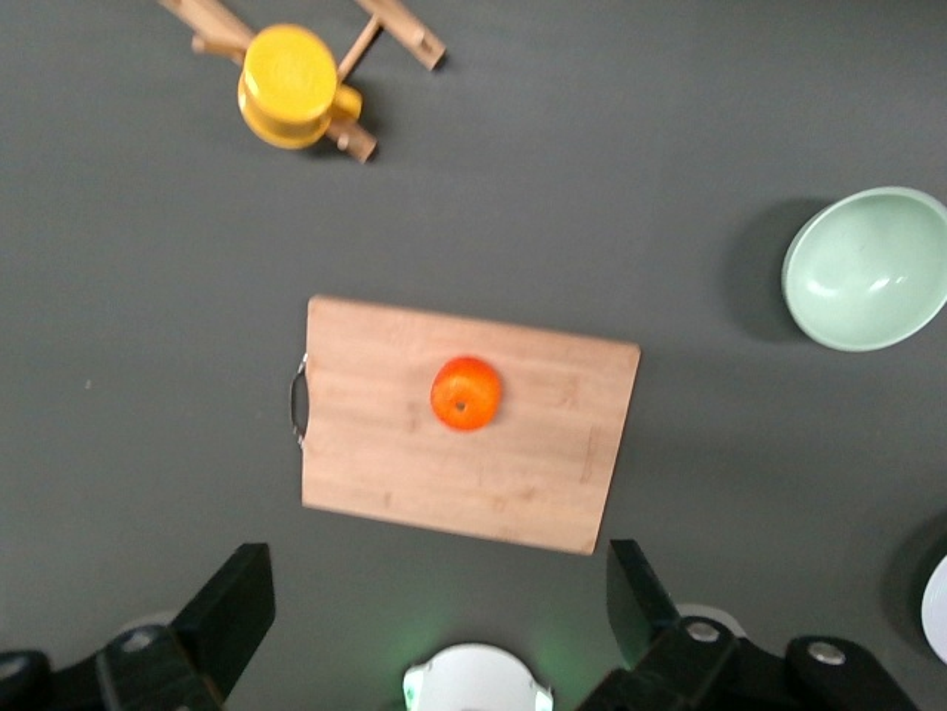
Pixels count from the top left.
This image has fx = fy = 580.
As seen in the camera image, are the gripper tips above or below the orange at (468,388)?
Below
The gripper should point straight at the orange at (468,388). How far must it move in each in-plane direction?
Right by 0.1 cm and up by 0.6 cm
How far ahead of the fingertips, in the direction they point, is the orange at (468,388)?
36.3 cm
